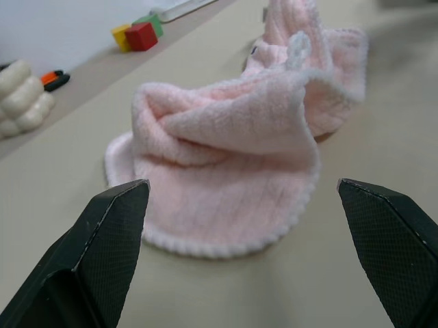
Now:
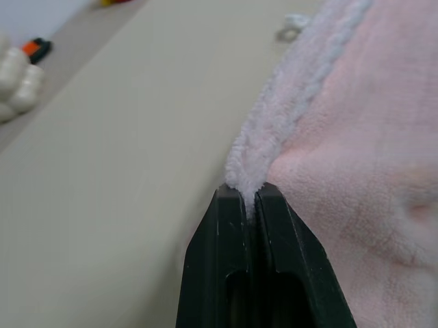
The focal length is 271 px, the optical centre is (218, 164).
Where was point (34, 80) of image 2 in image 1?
[43, 106]
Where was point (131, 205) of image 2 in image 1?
hidden
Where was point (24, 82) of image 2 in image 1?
[35, 106]
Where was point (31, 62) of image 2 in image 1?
[46, 90]
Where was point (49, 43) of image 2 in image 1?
[68, 76]
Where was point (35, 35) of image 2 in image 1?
[58, 67]
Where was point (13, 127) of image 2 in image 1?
[13, 142]
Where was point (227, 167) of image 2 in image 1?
moved
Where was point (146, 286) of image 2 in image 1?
hidden
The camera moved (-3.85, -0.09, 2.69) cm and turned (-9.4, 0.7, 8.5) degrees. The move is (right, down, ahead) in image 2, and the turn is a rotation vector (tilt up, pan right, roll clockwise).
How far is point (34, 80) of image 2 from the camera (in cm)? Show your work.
In image 1: (43, 106)
Lens distortion: small
With the camera's turn undone = (43, 106) rotated by (9.4, -0.7, -8.5) degrees = (20, 86)
Disparity in x = 20 − 34 = -14 px
Pixels from centre = 20 − 218 = -198 px
Depth = (focal length × move right − pixels from centre × move ahead) / disparity = (271 × (-3.85) − (-198) × 2.69) / (-14) = (-1043.35 − (-532.62)) / (-14) = -510.73 / (-14) = 36.5 cm
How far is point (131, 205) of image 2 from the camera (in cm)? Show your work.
In image 1: hidden, so can't triangulate
Depth ≈ 19.0 cm
